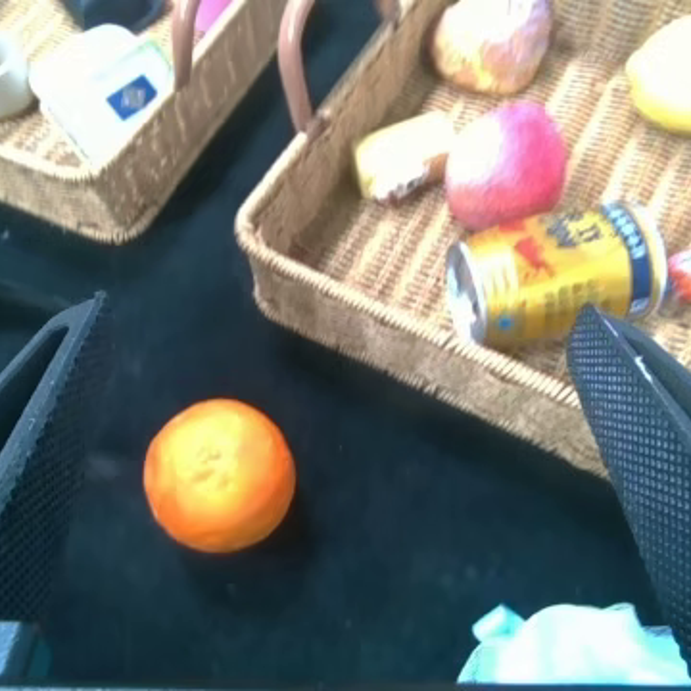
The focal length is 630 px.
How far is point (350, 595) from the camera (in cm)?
30.8
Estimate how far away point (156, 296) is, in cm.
40.3
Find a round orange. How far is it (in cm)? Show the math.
Pixel: (219, 467)
Edges: (152, 510), (285, 443)
Span in pixels = √((285 - 152)² + (510 - 443)²) = 149 px
Physical span ≈ 6.9 cm
Distance from the camera = focal length × physical span / span in pixels = 630 × 6.9 / 149 = 29.2 cm
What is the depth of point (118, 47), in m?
0.453
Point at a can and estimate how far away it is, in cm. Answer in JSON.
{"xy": [544, 265], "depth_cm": 30.3}
